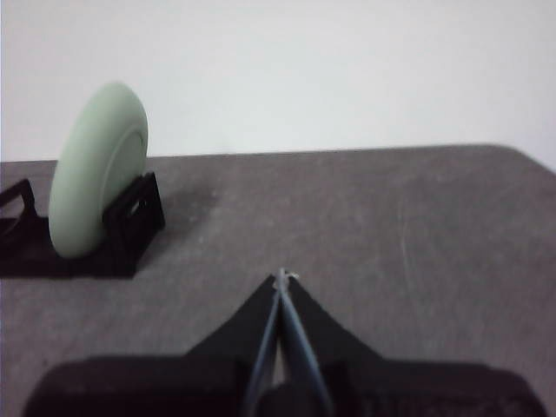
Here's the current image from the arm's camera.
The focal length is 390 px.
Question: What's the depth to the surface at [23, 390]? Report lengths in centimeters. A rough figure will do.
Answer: The distance from the camera to the surface at [23, 390] is 30 cm.

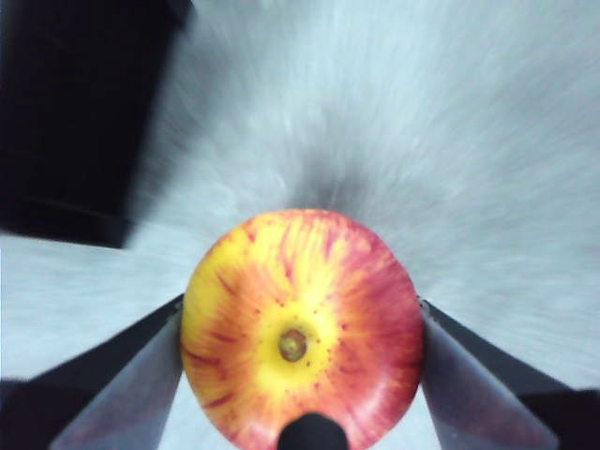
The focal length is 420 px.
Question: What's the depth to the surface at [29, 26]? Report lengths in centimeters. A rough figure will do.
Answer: The distance from the camera to the surface at [29, 26] is 12 cm.

